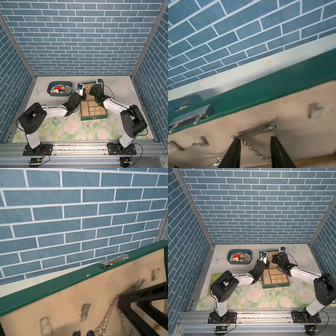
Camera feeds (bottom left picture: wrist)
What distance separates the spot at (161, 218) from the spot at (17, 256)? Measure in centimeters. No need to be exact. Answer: roughly 62 centimeters
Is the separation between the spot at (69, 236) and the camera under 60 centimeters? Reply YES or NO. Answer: YES
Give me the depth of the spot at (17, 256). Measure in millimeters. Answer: roughly 396 millimeters
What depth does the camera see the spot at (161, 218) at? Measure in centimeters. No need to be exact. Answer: roughly 59 centimeters
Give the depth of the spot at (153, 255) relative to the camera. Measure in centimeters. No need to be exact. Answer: roughly 15 centimeters
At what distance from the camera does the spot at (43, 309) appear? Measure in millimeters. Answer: roughly 87 millimeters
